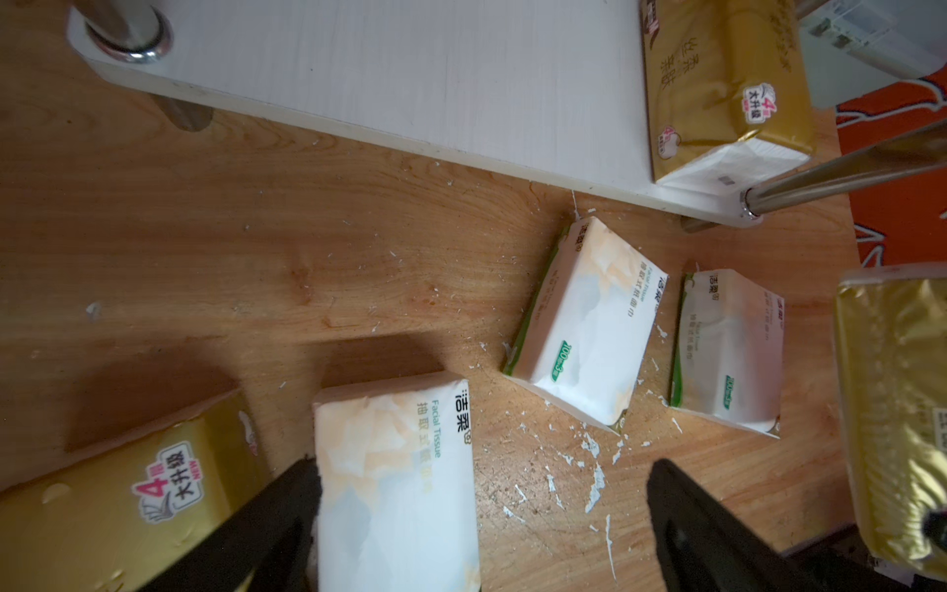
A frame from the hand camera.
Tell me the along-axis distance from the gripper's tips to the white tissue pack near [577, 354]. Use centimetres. Approximately 12.7cm.
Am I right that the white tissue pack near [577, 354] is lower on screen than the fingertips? No.
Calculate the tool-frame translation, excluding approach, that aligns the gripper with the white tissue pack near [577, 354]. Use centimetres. Right: 7.1cm; down: 5.8cm.
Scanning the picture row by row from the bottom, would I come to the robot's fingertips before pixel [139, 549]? No.
